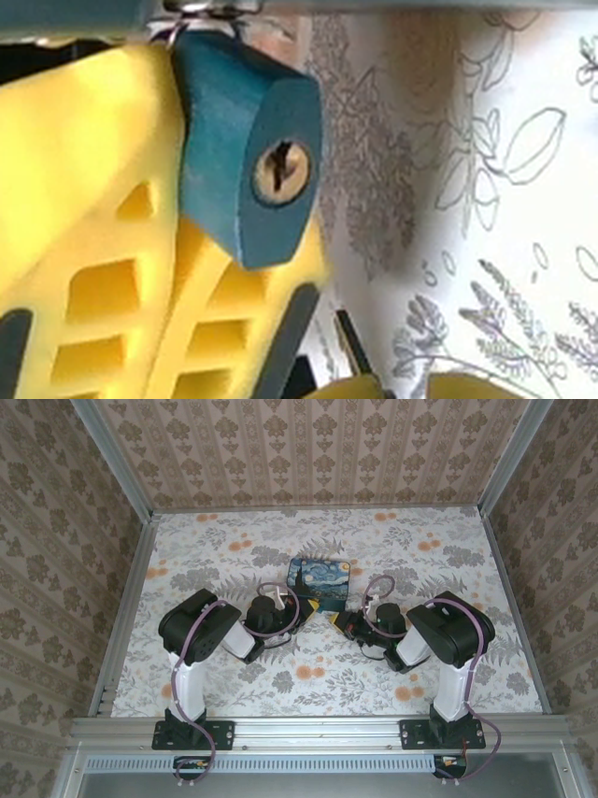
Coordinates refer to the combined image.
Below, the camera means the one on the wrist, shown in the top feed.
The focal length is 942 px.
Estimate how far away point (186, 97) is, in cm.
12.3
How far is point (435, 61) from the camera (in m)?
0.171
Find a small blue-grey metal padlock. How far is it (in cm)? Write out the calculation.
Pixel: (248, 150)
Opposite edges: (248, 47), (255, 268)
Size in the image = √((255 - 248)² + (268 - 47)²) = 221 px
Real size ≈ 2.8 cm
Distance from the camera = focal length × real size / size in the image = 942 × 2.8 / 221 = 11.9 cm
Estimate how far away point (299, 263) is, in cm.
14.4
